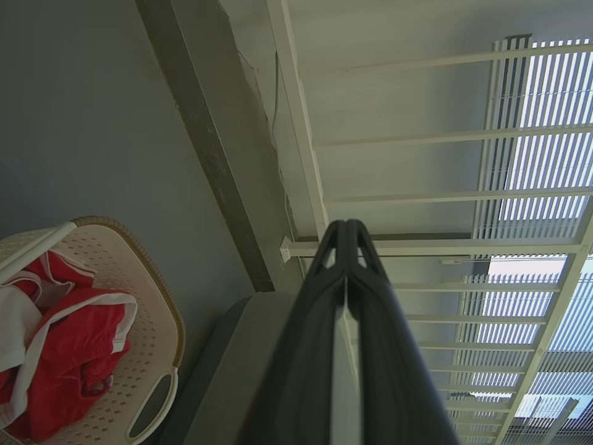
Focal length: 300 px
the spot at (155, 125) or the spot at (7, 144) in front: The spot at (7, 144)
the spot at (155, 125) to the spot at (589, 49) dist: 104 cm
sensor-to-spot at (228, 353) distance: 69 cm
